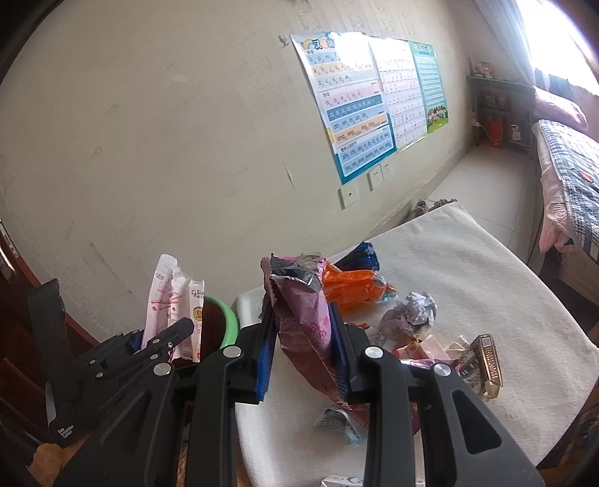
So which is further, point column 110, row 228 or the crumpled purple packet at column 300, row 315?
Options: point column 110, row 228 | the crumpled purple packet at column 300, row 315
point column 110, row 228
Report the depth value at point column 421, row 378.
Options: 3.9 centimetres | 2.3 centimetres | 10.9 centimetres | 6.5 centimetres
6.5 centimetres
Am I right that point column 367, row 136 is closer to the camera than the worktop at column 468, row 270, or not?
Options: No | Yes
No
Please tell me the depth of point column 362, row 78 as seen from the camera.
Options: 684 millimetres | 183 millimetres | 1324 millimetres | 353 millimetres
684 millimetres
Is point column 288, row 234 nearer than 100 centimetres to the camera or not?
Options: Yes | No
Yes
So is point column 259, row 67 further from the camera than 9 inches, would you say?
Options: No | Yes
Yes
